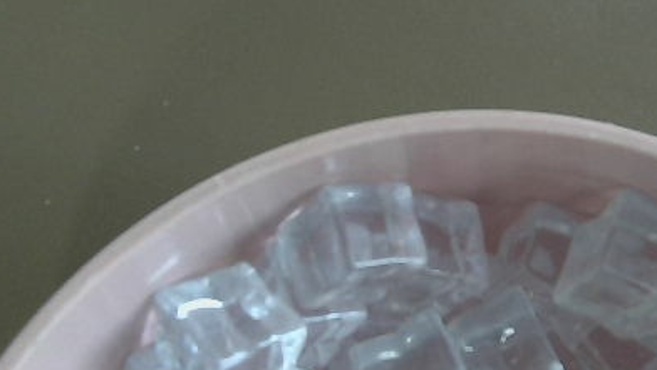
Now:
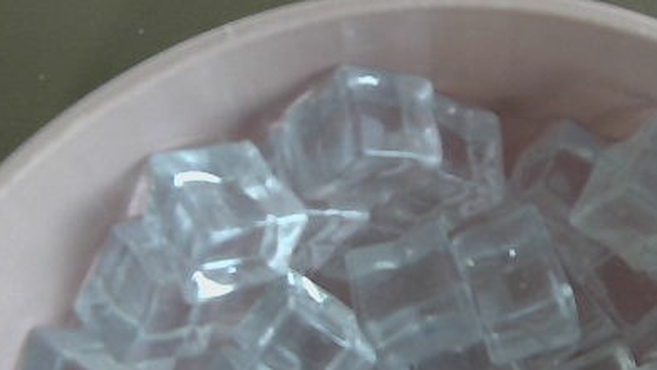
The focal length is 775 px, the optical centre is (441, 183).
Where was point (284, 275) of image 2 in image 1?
out of view
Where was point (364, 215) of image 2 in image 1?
[362, 313]
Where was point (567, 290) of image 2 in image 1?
[558, 367]
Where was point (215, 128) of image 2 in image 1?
[214, 256]
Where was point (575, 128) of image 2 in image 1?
[550, 207]
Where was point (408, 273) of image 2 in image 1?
[408, 362]
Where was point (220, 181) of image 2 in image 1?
[222, 305]
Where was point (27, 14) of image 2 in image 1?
[29, 144]
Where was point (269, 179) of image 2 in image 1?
[268, 298]
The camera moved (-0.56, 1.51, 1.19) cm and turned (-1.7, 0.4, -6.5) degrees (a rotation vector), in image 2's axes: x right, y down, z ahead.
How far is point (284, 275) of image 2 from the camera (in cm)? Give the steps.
Match in image 1: out of view, so can't triangulate
Depth by eye ≈ 15.8 cm
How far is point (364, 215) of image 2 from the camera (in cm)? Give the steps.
Match in image 1: (362, 313)
Lens distortion: small
With the camera's turn undone = (362, 313) rotated by (1.7, -0.4, 6.5) degrees = (344, 280)
Shift in y = 280 − 215 = 65 px
Pixels from centre = 280 − 183 = 97 px
Depth = (focal length × move down − pixels from centre × move ahead) / shift = (775 × 1.51 − 97 × 1.19) / 65 = (1170.25 − 115.43) / 65 = 1054.82 / 65 = 16.2 cm
